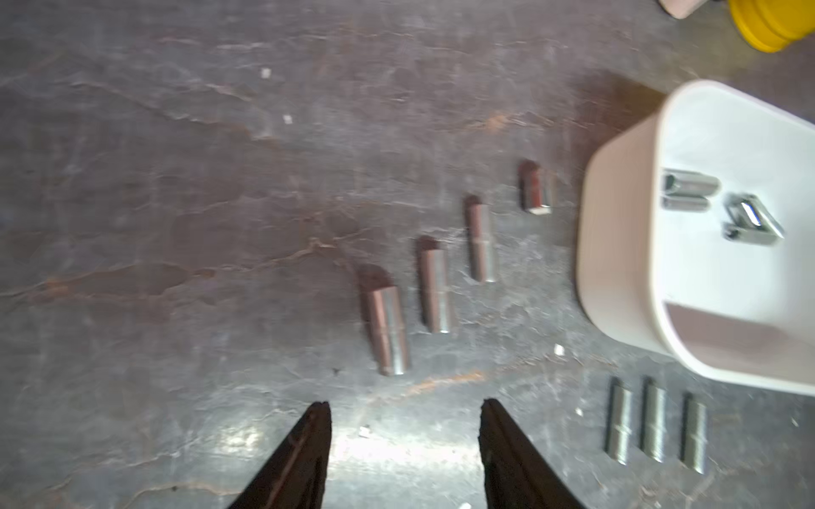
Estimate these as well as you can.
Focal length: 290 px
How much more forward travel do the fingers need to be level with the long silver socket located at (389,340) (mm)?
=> The forward distance from the fingertips along the gripper's axis to the long silver socket located at (389,340) is 61 mm.
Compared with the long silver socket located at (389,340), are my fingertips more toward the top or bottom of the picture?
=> The fingertips are closer to the bottom edge than the long silver socket located at (389,340).
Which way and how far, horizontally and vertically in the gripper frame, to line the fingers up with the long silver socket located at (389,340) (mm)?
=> The alignment correction needed for the long silver socket located at (389,340) in the end effector's frame is 9 mm to the left and 26 mm down.
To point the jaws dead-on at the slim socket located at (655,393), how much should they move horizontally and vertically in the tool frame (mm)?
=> The sideways and vertical offset from the gripper's axis to the slim socket located at (655,393) is 189 mm to the right and 98 mm down.
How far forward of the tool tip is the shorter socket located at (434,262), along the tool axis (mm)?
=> Measured along the approach axis, the fingertips are short of the shorter socket located at (434,262) by 92 mm.
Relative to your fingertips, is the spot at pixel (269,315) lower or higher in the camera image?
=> In the camera image, the spot at pixel (269,315) appears higher than the fingertips.
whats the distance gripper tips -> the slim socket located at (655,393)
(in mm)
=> The slim socket located at (655,393) is located 229 mm from the end effector's fingertips.
